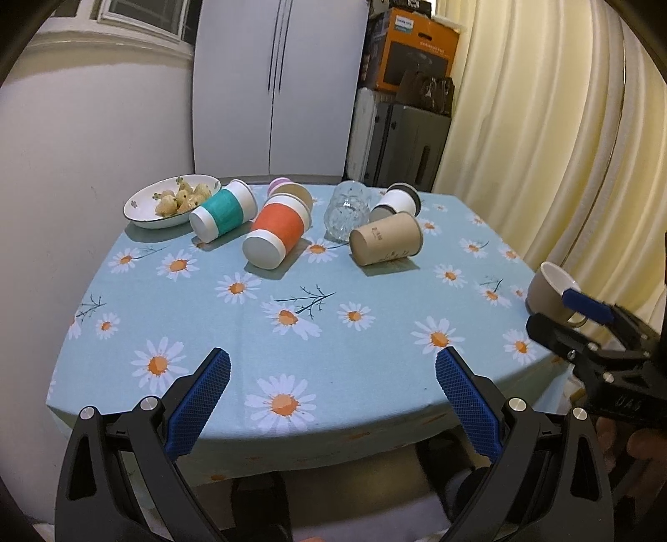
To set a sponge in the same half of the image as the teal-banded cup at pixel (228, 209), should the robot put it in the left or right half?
left

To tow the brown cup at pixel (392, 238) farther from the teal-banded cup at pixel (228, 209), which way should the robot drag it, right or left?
right

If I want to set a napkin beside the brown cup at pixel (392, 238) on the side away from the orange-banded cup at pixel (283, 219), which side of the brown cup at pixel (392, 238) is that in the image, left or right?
right

